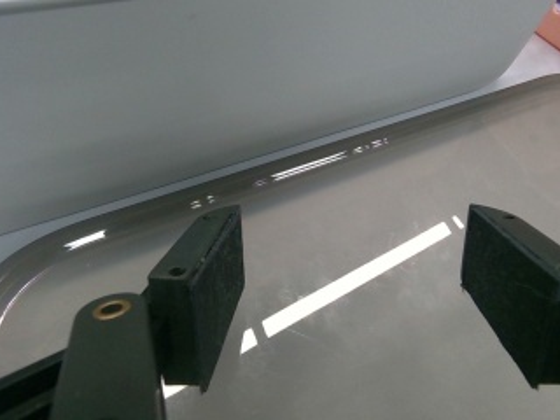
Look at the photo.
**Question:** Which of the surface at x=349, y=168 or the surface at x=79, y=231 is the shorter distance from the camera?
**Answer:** the surface at x=79, y=231

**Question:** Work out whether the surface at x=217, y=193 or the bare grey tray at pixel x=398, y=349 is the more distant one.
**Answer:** the surface at x=217, y=193

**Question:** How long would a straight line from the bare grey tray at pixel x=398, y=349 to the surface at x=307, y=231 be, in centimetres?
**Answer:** approximately 5.1 cm

